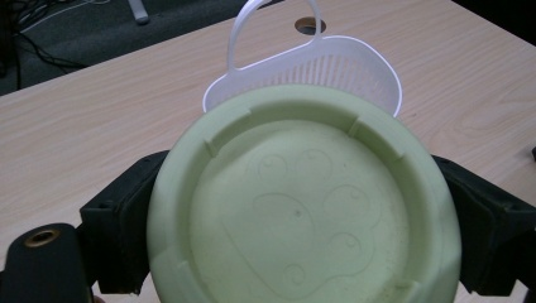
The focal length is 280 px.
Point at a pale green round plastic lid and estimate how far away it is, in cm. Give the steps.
Pixel: (302, 212)
Edge pixels: (153, 193), (449, 193)
Apparent size = 449 - 153 = 296 px
True size ≈ 7.4 cm
Depth = focal length · true size / apparent size = 280 · 7.4 / 296 = 7.0 cm
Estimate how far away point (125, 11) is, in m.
1.528
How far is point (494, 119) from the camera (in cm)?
33.1
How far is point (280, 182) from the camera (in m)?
0.073
